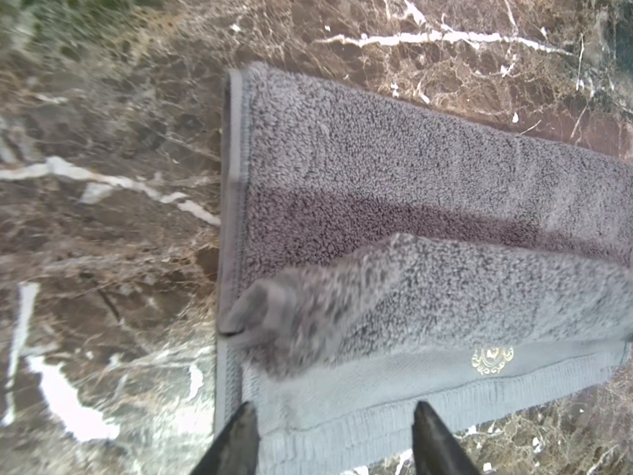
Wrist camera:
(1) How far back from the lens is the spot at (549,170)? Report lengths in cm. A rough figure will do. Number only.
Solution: 23
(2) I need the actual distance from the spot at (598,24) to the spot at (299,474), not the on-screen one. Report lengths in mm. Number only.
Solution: 475
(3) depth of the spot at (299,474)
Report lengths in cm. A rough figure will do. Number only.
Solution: 18
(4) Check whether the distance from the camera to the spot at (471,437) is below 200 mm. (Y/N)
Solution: N
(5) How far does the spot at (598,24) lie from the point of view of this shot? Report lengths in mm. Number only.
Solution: 317
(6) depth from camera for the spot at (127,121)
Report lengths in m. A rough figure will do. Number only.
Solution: 0.16
